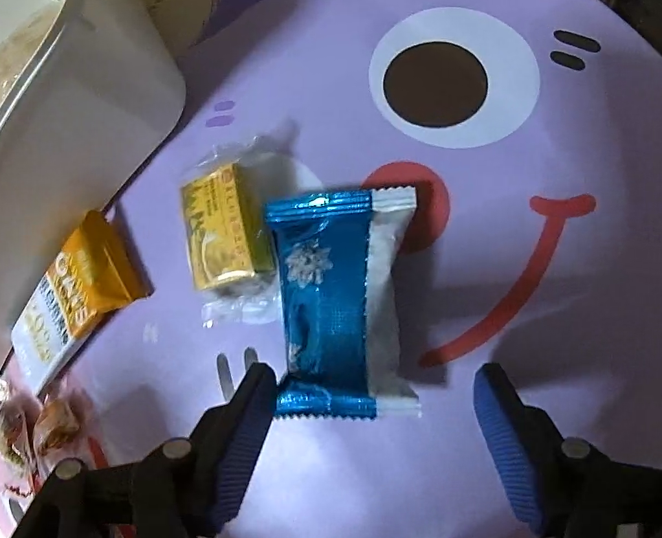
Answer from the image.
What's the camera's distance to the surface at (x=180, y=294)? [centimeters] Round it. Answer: 16 cm
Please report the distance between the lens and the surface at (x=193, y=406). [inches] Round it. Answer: 6 in
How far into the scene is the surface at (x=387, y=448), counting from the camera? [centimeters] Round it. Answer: 13 cm
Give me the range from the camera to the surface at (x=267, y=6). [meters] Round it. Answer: 0.16 m
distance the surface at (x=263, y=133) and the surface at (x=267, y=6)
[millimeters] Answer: 72 mm
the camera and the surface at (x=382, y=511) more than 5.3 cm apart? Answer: yep
